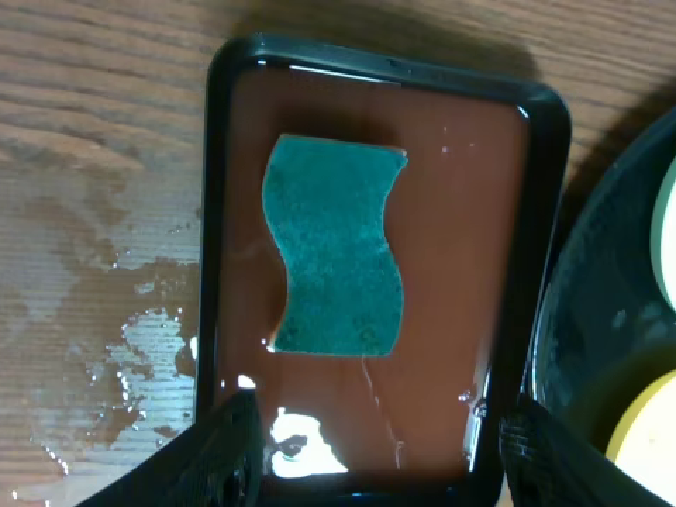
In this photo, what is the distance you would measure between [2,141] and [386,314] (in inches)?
8.37

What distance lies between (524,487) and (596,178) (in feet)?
0.862

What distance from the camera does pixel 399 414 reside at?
299 millimetres

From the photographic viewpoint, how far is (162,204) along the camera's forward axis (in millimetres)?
258

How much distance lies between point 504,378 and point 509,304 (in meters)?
0.048

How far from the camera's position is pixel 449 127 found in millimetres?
262

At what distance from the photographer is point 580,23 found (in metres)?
0.268

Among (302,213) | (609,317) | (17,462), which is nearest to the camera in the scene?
(302,213)

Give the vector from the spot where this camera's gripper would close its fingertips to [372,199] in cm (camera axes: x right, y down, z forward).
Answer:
(1.0, -6.2, 14.7)

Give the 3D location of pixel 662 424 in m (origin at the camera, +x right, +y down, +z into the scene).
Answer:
(0.253, 0.134, 0.331)

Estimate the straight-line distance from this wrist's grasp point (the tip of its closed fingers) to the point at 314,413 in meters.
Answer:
0.207

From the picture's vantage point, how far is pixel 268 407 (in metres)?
0.285

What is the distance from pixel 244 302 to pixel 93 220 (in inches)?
3.52

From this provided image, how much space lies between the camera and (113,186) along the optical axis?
252mm

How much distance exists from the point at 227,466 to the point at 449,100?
23.0 centimetres

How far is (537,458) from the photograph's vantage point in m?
0.082

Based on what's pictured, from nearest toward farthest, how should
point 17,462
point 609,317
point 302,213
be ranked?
point 302,213 → point 17,462 → point 609,317

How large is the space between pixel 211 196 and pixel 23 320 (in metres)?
0.126

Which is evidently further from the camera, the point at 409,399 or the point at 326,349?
the point at 409,399

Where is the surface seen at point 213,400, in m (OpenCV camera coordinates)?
(-0.072, 0.086, 0.276)

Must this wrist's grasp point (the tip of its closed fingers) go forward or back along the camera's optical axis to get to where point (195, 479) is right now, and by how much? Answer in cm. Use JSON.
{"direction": "back", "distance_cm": 2.1}

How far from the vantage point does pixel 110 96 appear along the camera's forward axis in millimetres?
243

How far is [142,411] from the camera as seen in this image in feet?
0.921

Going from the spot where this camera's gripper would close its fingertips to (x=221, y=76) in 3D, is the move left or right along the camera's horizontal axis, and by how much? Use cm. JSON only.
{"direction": "left", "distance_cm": 6.2}

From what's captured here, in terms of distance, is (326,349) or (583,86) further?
(583,86)

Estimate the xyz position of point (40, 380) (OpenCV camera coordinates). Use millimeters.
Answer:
(-164, 71, 268)

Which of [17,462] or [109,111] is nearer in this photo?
[109,111]
